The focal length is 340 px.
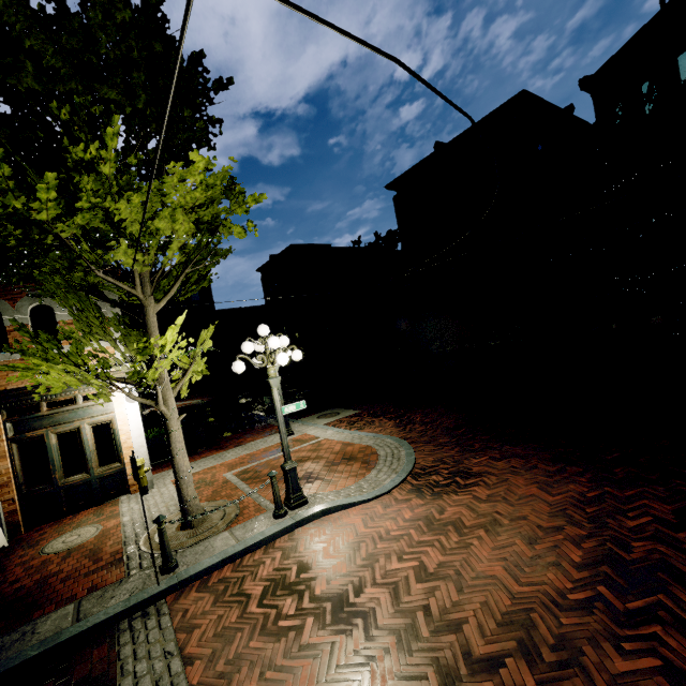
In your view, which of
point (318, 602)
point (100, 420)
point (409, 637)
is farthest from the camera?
point (100, 420)

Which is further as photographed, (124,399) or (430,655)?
(124,399)

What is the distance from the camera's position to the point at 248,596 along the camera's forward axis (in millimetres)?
4738

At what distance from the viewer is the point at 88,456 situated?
898cm

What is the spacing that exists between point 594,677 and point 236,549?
4833mm

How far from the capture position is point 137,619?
4.70m

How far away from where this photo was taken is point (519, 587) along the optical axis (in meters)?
4.05

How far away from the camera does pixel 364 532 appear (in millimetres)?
5781

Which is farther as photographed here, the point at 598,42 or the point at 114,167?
the point at 598,42

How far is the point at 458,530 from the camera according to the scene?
17.7ft

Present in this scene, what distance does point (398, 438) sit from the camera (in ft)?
33.3

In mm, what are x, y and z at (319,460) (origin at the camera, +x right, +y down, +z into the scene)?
(-628, 3200, 9352)

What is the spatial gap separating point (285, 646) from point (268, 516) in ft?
9.71

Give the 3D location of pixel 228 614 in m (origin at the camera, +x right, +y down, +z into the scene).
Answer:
(-1.48, 3.53, 4.46)

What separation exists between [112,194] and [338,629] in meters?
6.54

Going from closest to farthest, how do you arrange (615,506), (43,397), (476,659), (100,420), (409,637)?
1. (476,659)
2. (409,637)
3. (615,506)
4. (43,397)
5. (100,420)

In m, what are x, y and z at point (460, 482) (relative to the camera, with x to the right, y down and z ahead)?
(2.37, 2.82, 6.92)

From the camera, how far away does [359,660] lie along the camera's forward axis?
3504 millimetres

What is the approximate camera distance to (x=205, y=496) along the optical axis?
27.2 feet

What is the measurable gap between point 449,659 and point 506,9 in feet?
350

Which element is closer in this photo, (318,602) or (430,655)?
(430,655)

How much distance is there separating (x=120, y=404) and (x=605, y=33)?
3897 inches

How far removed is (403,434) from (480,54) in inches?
4037
